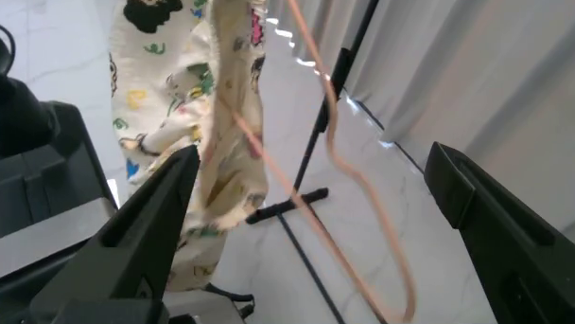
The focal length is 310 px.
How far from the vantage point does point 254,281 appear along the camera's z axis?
1089mm

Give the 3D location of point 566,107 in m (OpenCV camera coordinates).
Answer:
(0.929, -0.182, 0.994)

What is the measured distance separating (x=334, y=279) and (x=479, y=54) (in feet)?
3.451

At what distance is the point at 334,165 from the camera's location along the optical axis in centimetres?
153.4

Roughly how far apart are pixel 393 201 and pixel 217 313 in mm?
988

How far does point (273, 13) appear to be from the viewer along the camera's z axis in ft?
7.669

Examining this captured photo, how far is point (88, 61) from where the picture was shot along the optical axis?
5.321 feet

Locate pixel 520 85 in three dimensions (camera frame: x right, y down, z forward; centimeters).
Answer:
(84.5, -27.6, 108.4)

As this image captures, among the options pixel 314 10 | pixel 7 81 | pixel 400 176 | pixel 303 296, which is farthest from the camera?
pixel 314 10

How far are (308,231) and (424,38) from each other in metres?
1.016

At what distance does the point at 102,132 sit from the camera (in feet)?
4.439

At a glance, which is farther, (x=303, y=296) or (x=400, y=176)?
(x=400, y=176)

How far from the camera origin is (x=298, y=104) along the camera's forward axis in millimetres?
1796

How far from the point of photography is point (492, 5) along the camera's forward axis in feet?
3.611

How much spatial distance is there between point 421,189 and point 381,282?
57.6cm

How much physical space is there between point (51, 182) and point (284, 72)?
1.721m

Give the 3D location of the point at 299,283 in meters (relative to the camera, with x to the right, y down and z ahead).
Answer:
(0.042, 0.444, 1.114)

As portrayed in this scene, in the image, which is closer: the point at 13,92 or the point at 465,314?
the point at 13,92

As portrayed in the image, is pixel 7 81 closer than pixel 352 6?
Yes

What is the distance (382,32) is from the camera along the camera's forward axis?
62.78 inches

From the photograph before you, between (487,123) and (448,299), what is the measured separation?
72.0cm

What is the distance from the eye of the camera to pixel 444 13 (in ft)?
4.120

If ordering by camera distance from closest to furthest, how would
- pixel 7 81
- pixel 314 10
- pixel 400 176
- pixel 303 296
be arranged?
pixel 7 81 < pixel 303 296 < pixel 400 176 < pixel 314 10
